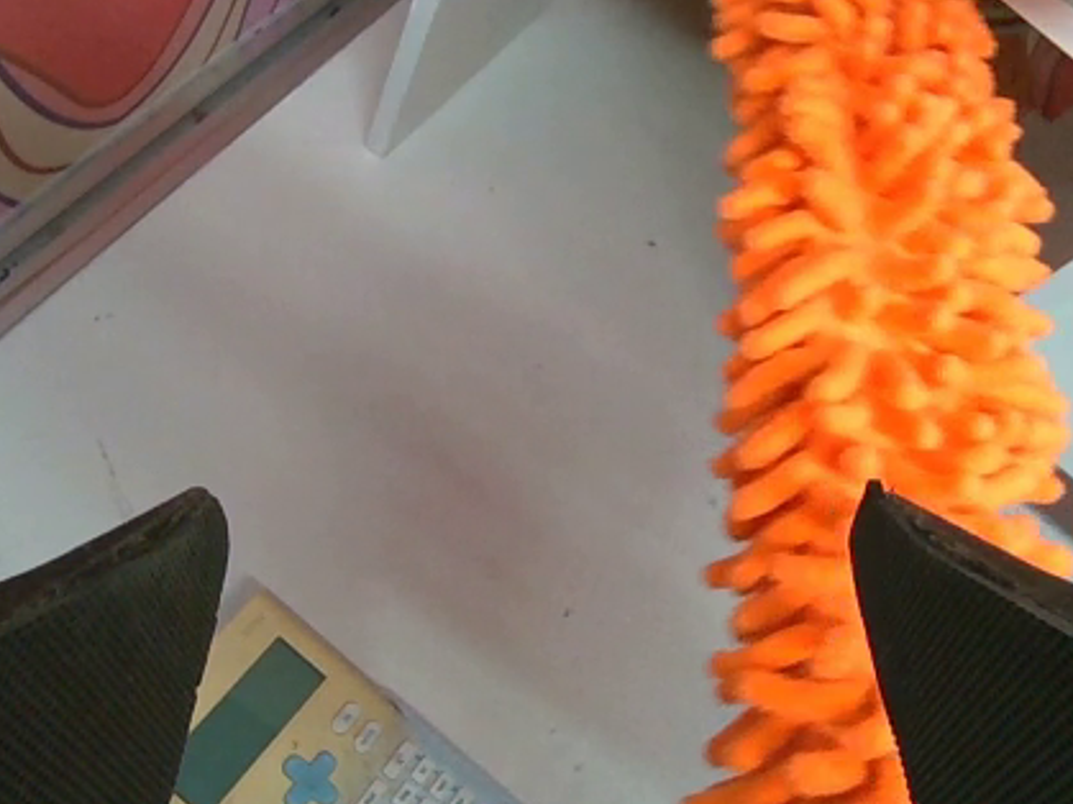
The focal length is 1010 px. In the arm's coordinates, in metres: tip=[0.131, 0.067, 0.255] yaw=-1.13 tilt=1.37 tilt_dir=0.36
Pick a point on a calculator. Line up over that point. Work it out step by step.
Calculator: pixel (323, 800)
Spot straight below the gripper: (290, 735)
Gap right in the image ≈ 0.013 m
Gap up in the image ≈ -0.021 m
Image right, in the arm's axes = (cos(yaw), sin(yaw)) = (cos(-1.13), sin(-1.13)) = (0.427, -0.904)
Image up, in the arm's axes = (-sin(yaw), cos(yaw)) = (0.904, 0.427)
Move = gap right · image right + gap up · image up = 0.013 · (0.427, -0.904) + (-0.021) · (0.904, 0.427) = (-0.013, -0.021) m
Target = tip + move = (0.131, 0.067) + (-0.013, -0.021) = (0.118, 0.046) m
Distance to move = √((-0.013)² + (-0.021)²) = 0.025 m
Lined up to begin with (within 0.02 m)? 0.025 ≥ 0.02, so no
